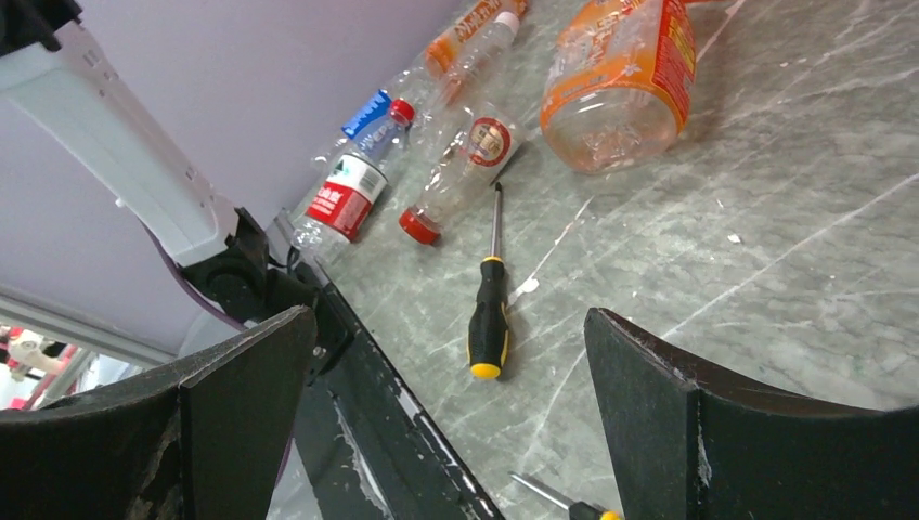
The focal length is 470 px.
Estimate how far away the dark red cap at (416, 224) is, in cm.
44.9
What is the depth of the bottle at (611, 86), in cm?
33.9
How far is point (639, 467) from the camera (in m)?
0.103
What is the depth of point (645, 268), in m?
0.316
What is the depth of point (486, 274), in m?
0.380
